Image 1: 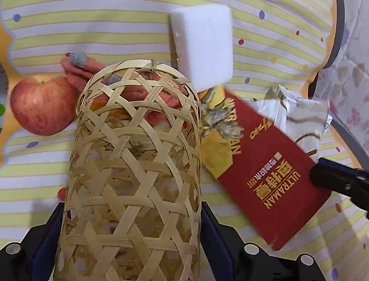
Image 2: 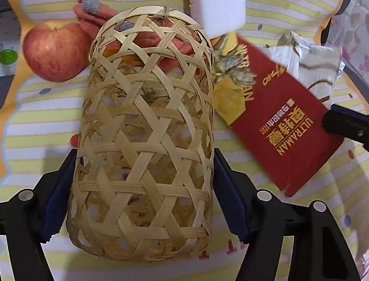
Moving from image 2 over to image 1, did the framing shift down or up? Up.
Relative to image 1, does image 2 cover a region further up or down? Down.
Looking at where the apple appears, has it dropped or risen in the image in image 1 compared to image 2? Dropped.
